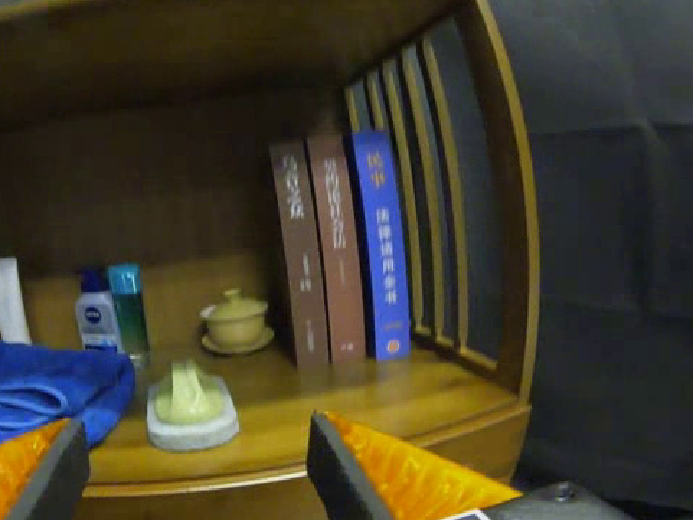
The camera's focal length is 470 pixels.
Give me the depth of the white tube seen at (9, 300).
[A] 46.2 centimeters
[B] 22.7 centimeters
A
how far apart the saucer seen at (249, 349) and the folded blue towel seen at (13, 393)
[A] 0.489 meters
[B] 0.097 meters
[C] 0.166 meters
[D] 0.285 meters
D
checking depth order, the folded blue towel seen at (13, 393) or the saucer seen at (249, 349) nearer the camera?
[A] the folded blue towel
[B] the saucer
A
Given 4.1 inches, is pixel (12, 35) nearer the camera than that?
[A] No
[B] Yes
A
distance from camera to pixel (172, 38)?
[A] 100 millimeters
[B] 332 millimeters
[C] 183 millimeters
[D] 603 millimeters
B
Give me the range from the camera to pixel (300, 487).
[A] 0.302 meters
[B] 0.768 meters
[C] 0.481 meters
A
